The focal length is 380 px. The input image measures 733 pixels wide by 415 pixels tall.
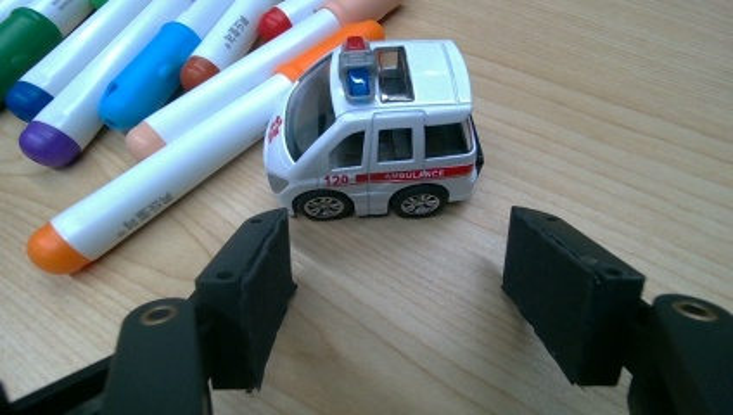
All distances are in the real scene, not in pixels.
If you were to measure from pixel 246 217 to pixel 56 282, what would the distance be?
2.28 inches

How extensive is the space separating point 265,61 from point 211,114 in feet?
0.099

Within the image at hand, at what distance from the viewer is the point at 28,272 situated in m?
0.113

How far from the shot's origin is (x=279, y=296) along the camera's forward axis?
0.083 m

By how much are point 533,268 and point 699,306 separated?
27mm

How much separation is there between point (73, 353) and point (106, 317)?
0.011m

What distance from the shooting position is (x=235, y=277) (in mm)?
63

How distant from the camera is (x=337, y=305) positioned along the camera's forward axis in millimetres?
106

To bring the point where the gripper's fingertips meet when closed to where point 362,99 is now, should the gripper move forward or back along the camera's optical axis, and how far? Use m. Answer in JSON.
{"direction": "back", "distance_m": 0.021}

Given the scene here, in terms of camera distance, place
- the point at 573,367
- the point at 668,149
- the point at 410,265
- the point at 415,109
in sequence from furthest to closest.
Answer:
1. the point at 668,149
2. the point at 410,265
3. the point at 415,109
4. the point at 573,367

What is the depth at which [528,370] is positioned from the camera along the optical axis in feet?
0.318

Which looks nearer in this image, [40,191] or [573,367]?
[573,367]

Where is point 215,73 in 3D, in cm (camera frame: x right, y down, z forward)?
(-5.8, -5.1, 14.3)

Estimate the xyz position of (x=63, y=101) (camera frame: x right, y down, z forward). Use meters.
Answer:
(-0.107, -0.037, 0.131)

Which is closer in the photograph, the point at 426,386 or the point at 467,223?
the point at 426,386

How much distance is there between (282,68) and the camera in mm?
139

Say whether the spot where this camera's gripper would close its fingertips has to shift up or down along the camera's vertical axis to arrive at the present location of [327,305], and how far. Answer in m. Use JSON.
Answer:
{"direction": "down", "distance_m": 0.021}

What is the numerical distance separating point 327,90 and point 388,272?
2.14 inches

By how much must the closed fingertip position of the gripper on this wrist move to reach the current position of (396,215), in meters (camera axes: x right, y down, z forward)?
(0.001, -0.004, 0.008)

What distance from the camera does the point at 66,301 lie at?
0.108 metres

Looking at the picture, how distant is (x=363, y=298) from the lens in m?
0.108

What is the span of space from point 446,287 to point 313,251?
1.61 inches

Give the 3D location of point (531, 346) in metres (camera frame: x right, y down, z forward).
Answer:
(0.044, 0.037, 0.100)

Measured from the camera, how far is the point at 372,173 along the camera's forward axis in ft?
0.335

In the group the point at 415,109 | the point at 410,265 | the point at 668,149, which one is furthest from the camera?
the point at 668,149

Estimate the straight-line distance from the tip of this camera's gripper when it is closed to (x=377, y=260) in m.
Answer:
0.011

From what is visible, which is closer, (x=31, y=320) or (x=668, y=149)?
(x=31, y=320)
